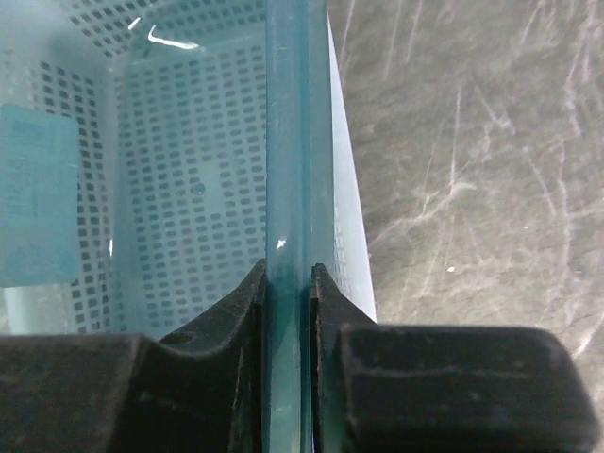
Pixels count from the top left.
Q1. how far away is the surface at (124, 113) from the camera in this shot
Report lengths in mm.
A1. 364 millimetres

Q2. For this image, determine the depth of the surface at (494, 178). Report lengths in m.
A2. 0.334 metres

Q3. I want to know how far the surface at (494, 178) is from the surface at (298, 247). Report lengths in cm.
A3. 27.0 centimetres

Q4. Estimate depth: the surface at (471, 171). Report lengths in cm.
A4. 33.6 centimetres

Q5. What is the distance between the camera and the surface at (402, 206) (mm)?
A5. 343 millimetres

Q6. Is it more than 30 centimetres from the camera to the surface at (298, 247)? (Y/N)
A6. N

